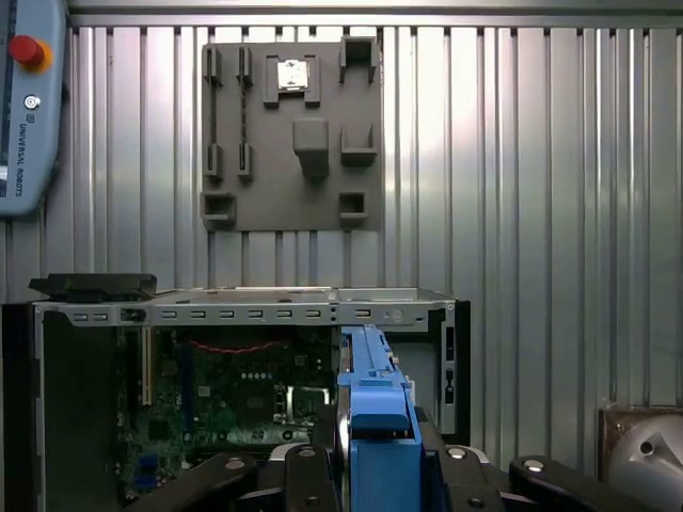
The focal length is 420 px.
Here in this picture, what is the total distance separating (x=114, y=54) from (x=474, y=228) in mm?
470

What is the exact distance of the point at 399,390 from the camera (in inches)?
5.40

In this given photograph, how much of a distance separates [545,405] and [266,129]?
462 mm

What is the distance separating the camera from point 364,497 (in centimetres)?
11.8

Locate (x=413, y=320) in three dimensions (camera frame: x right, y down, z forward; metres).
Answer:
(0.055, 0.045, 0.323)

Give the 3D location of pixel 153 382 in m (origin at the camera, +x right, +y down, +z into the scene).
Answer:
(-0.210, 0.135, 0.468)

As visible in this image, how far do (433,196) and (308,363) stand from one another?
240mm

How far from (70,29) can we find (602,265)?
0.687 metres

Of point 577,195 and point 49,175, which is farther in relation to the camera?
point 577,195

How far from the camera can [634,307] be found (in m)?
0.500

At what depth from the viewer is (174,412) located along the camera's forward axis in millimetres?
475

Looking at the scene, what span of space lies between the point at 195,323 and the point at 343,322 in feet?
0.368

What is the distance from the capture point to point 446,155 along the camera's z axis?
0.501 metres

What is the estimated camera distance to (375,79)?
490mm

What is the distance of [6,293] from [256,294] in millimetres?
326

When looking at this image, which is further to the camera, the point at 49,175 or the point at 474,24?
the point at 474,24

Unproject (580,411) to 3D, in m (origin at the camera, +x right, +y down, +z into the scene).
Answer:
(0.284, 0.178, 0.497)

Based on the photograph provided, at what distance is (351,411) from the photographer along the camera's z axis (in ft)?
0.414

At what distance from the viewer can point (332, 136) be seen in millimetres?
487

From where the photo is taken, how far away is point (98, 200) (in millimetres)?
492
